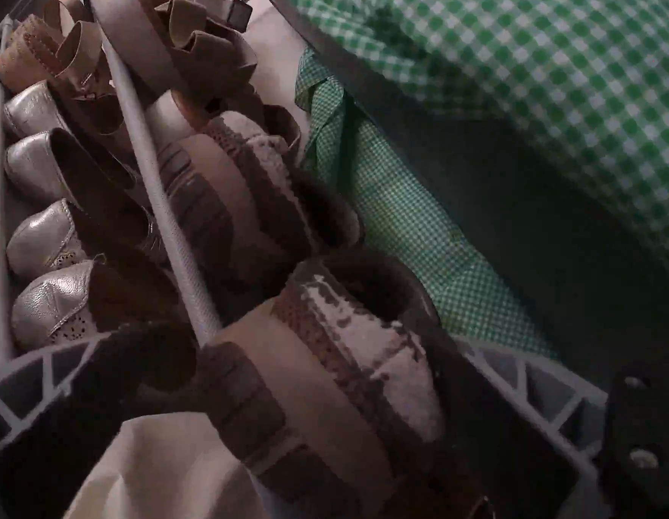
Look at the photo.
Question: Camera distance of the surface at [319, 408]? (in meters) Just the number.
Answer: 0.090

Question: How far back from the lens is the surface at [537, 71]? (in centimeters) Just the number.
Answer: 8.8

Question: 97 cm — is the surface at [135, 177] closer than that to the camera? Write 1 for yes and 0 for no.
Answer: 1

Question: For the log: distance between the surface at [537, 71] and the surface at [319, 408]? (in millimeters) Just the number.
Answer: 99

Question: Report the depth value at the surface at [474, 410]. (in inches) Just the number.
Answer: 3.3

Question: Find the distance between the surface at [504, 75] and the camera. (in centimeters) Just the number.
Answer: 9.4

